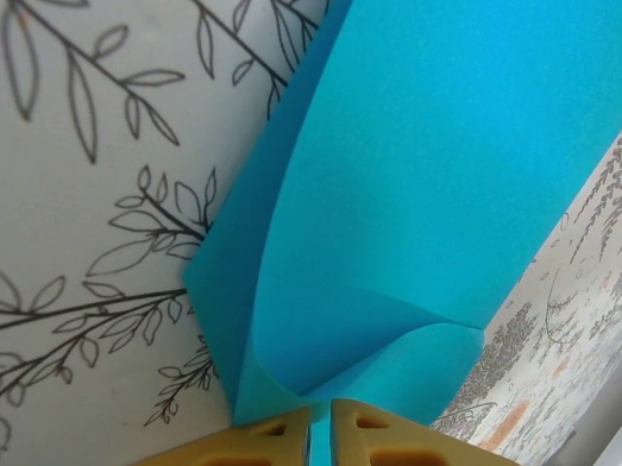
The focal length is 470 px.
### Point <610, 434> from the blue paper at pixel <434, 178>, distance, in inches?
29.0 inches

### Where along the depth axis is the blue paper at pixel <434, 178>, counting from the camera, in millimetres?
79 millimetres

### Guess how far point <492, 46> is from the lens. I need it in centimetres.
7.2 centimetres

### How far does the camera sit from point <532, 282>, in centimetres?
15.3 centimetres

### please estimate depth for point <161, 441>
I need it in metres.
0.069 metres

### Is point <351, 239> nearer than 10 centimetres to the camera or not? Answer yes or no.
yes

